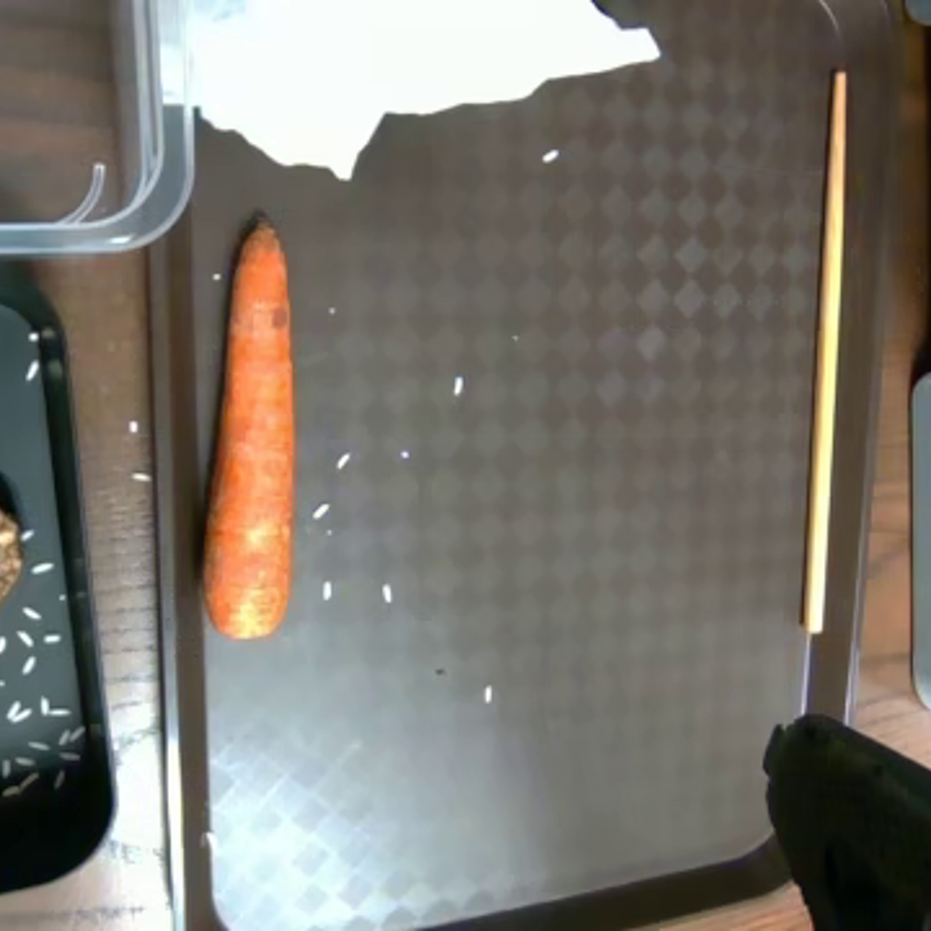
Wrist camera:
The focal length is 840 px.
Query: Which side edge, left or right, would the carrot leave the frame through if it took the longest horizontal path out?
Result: right
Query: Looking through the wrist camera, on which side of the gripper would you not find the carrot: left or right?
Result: right
